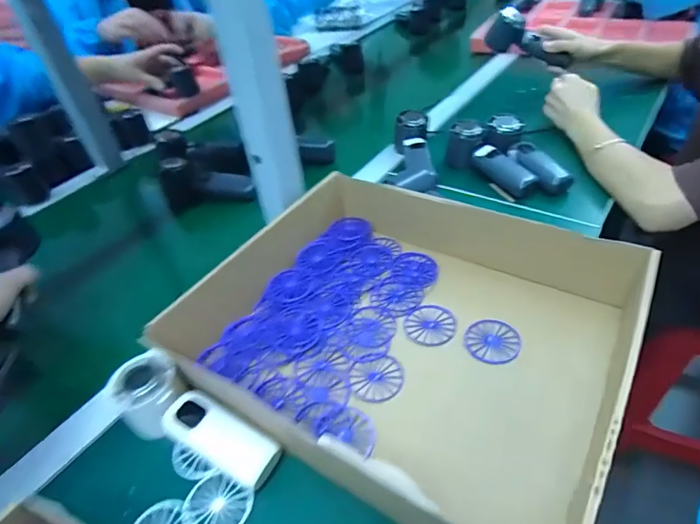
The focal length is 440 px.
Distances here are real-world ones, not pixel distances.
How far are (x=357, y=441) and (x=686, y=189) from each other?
481 mm

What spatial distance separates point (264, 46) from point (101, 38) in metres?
0.798

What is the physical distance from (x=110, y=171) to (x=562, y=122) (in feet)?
2.519

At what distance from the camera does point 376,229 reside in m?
0.600

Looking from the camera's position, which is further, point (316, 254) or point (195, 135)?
point (195, 135)

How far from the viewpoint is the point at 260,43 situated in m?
0.418

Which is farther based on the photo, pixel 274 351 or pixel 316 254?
pixel 316 254

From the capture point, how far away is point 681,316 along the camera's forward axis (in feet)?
2.780

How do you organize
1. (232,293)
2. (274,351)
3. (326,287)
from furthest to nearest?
(232,293)
(326,287)
(274,351)

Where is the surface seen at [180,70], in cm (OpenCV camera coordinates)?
(-35.0, -39.5, 91.9)

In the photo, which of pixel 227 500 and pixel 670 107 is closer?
pixel 227 500

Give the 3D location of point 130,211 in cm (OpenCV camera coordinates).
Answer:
(-40.2, -9.3, 81.3)

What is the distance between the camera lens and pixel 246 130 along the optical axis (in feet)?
1.538

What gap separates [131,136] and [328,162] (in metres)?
0.405

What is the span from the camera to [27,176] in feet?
2.289

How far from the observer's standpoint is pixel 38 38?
0.656m

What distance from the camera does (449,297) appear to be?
0.609m

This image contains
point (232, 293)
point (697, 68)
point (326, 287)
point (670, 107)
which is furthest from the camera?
point (670, 107)

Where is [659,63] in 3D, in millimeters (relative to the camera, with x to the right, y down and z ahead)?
(544, -350, 783)

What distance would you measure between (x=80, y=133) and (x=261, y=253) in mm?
413

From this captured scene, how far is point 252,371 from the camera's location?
1.387 feet

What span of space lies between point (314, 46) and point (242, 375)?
1.178 m

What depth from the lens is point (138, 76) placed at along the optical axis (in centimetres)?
92.0
